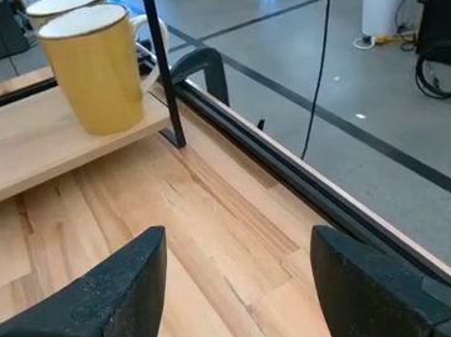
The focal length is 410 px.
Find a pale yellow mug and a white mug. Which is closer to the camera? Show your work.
Pale yellow mug: at (95, 71), depth ≈ 40.3 cm
White mug: at (65, 4), depth ≈ 45.3 cm
Compare the depths: 40.3 < 45.3
Closer to the camera: pale yellow mug
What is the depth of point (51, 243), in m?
0.398
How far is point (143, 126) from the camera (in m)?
0.459
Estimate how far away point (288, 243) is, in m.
0.357
